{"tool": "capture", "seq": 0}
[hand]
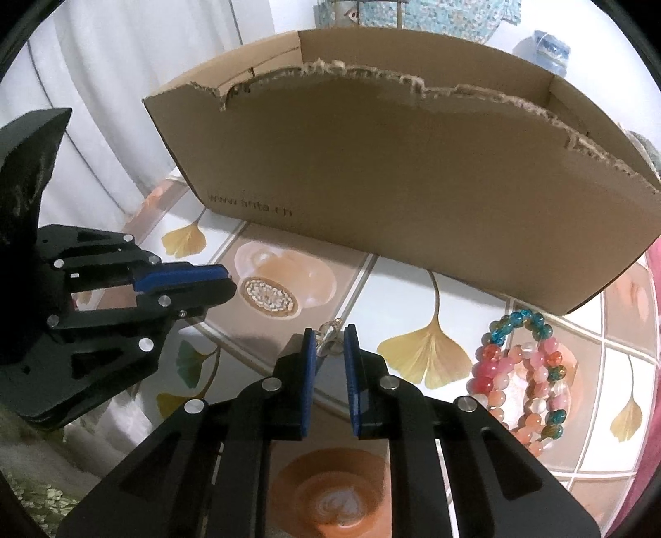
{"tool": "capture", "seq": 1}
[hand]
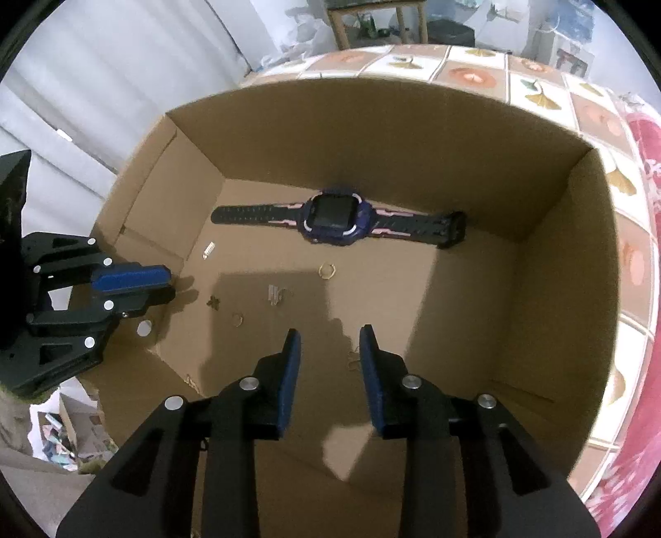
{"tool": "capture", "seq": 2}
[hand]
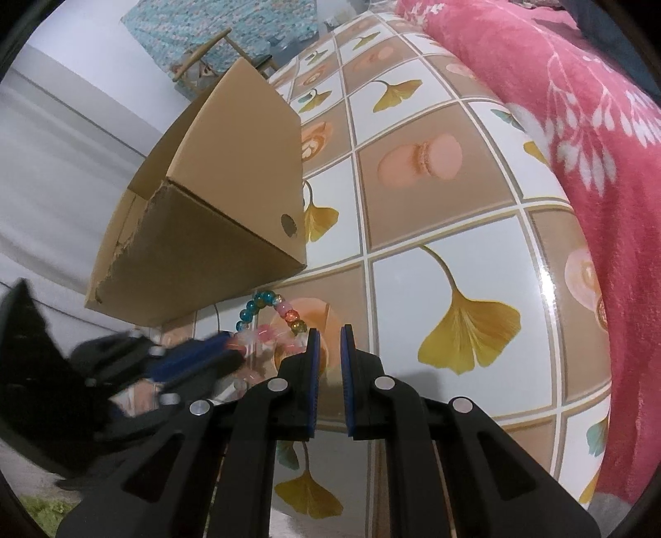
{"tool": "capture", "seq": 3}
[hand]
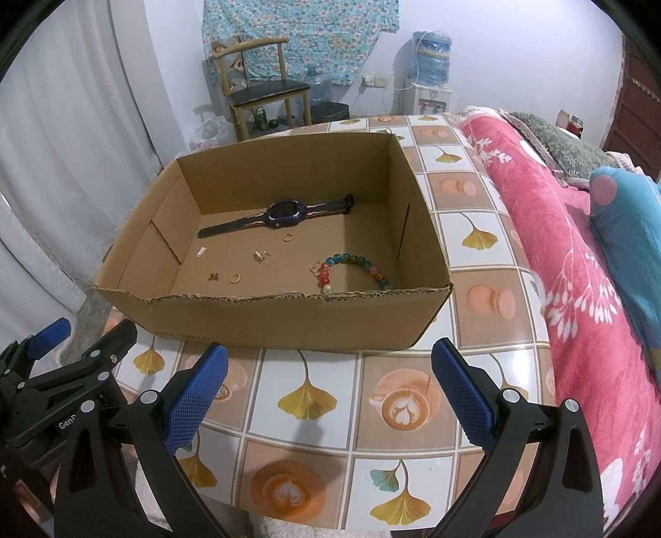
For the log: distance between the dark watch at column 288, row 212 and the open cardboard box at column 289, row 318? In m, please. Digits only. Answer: 0.192
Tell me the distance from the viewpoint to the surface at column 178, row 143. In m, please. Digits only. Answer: 1.239
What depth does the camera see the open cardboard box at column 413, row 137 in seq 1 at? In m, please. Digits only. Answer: 0.114
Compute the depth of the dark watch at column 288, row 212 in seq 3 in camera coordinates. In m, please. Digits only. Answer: 0.324
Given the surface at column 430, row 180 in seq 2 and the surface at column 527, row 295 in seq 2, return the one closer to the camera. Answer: surface at column 527, row 295 in seq 2
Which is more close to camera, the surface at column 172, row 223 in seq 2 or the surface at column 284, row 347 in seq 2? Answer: surface at column 172, row 223 in seq 2
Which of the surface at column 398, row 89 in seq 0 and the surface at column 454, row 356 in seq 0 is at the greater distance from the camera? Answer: surface at column 454, row 356 in seq 0
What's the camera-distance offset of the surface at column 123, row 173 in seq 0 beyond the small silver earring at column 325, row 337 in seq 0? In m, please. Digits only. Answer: 0.668
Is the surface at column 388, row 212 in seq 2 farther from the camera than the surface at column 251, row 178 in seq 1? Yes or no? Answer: no
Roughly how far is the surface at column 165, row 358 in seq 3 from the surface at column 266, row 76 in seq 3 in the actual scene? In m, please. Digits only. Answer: 1.838
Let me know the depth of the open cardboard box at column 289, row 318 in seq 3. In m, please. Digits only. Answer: 0.170
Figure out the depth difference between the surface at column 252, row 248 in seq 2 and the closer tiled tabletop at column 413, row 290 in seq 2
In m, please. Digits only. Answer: 0.021
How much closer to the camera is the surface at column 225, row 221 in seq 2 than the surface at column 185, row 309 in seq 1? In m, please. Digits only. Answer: 0.096
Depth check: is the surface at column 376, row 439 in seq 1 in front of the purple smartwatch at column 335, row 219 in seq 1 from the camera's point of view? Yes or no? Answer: yes
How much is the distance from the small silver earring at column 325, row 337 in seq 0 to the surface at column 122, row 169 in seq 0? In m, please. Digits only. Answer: 1.227
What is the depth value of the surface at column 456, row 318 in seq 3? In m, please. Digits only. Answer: 0.235
